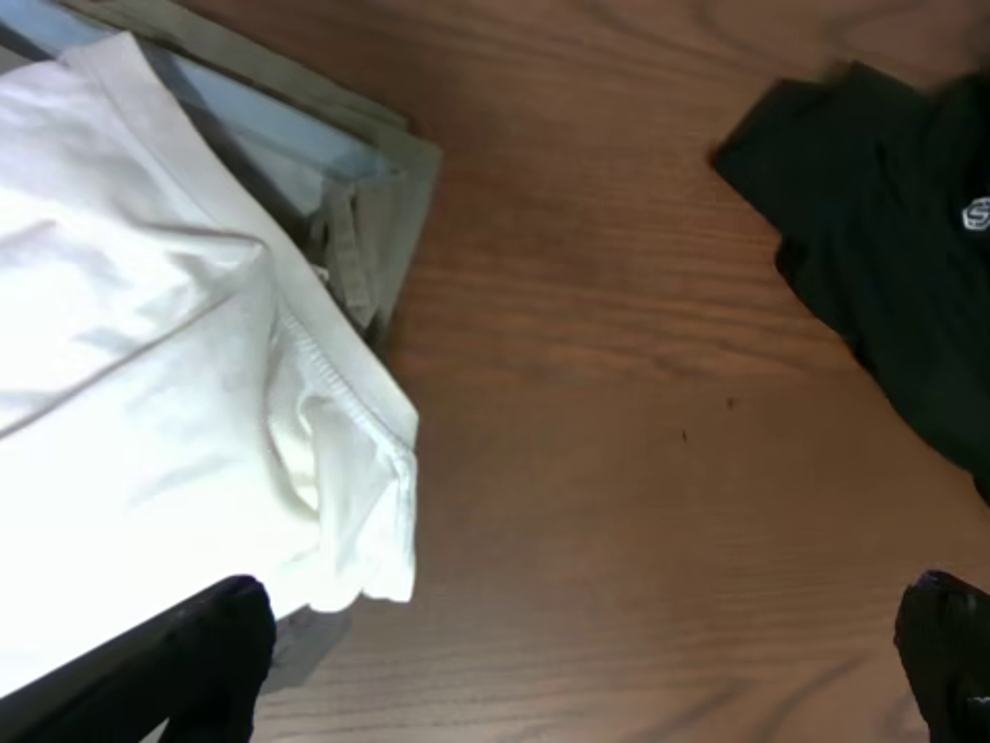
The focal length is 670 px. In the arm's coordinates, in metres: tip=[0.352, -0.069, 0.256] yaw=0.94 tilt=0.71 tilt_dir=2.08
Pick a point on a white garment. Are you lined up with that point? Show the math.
White garment: pixel (168, 413)
Spot straight below the gripper: (411, 523)
Offset right in the image ~ -0.091 m
Offset up in the image ~ 0.041 m
Image right, in the arm's axes = (cos(yaw), sin(yaw)) = (cos(0.94), sin(0.94)) = (0.590, 0.808)
Image up, in the arm's axes = (-sin(yaw), cos(yaw)) = (-0.808, 0.590)
Move = offset right * image right + offset up * image up = -0.091 * (0.590, 0.808) + 0.041 * (-0.808, 0.590) = (-0.087, -0.049) m
New position = tip + move = (0.352, -0.069) + (-0.087, -0.049) = (0.265, -0.118) m
Distance to move = sqrt((-0.087)**2 + (-0.049)**2) = 0.100 m
Lined up (within 0.02 m)? 0.100 >= 0.02, so no
